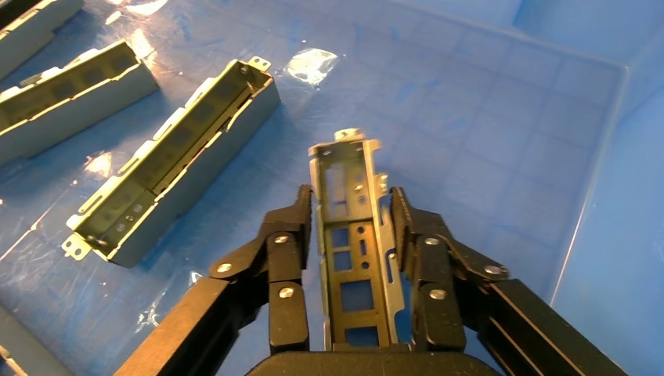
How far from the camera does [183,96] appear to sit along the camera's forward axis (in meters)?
0.23

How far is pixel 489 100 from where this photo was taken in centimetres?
21.1

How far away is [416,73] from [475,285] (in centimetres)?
16.7

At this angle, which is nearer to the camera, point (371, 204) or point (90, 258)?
point (371, 204)

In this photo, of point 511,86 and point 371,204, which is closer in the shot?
point 371,204

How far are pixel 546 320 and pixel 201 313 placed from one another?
0.256ft

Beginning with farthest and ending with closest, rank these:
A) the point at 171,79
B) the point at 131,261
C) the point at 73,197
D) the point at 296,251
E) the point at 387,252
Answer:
the point at 171,79 → the point at 73,197 → the point at 131,261 → the point at 387,252 → the point at 296,251

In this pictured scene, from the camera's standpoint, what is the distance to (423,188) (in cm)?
18.8

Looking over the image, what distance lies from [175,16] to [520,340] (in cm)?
29.8

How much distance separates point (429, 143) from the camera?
0.20m

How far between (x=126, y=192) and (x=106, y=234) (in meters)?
0.02

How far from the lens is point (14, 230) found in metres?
0.19

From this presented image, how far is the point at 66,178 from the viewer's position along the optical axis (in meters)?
0.20

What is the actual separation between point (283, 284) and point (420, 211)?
0.193 ft

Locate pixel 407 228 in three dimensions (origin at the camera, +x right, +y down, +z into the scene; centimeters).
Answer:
(2.5, 1.2, 11.4)

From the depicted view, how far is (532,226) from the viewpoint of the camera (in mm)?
175

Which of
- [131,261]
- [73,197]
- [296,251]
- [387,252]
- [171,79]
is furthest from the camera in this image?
[171,79]

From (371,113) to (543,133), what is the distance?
101 mm

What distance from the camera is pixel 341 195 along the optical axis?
0.500 feet

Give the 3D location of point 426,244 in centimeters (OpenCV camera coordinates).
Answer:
(2.8, 1.6, 10.2)

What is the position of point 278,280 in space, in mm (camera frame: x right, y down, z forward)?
(-14, 23, 89)

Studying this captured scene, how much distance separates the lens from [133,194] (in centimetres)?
17.9
